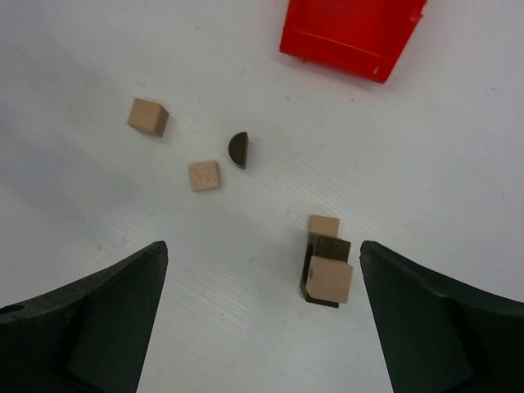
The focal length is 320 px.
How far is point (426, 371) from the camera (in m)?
0.088
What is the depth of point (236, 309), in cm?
35.2
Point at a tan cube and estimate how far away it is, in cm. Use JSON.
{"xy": [148, 116], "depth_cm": 33.2}
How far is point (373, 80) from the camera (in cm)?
34.3
